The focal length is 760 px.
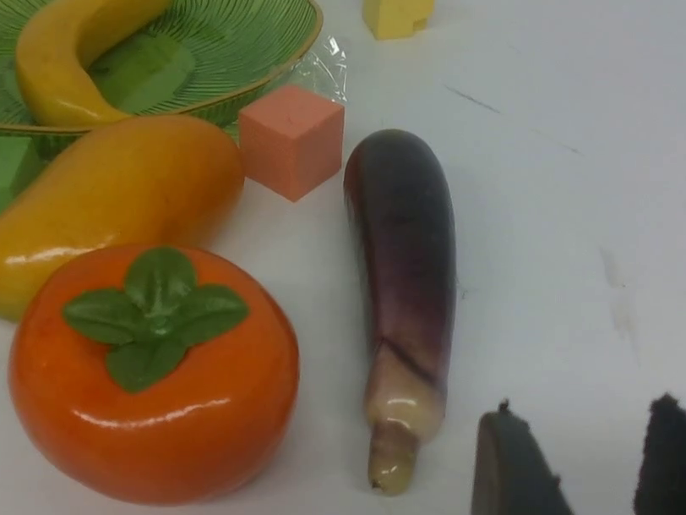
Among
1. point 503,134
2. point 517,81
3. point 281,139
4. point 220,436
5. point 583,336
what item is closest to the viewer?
point 220,436

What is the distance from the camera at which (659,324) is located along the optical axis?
1.031 ft

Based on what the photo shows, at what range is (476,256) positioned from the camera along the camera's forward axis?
34.0cm

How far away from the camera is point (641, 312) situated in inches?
12.55

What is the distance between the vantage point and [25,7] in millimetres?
471

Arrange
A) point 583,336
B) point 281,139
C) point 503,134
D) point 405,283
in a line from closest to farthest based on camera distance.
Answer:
point 405,283 < point 583,336 < point 281,139 < point 503,134

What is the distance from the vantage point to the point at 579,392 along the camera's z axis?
28.5 cm

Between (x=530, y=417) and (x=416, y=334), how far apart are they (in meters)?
0.054

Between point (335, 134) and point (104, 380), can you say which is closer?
point (104, 380)

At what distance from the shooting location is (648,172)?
15.54 inches

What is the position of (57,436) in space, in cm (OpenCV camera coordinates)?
(-7.8, 4.9, 20.2)

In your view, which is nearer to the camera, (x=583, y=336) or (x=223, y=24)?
(x=583, y=336)

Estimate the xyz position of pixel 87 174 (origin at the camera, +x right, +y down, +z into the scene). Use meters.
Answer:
(-0.094, -0.031, 0.277)

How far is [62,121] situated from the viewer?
36.4 cm

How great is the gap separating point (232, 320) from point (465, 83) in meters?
0.287

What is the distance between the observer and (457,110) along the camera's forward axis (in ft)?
1.420

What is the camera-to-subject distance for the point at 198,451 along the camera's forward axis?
0.201 meters

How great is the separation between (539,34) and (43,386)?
40.8 centimetres

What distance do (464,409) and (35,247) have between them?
0.161 meters

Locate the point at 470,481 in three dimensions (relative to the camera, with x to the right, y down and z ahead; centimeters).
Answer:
(4.1, 7.3, 25.2)

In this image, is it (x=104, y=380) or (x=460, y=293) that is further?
(x=460, y=293)

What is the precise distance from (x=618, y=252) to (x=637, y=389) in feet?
0.258

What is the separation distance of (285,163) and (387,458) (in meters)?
0.159
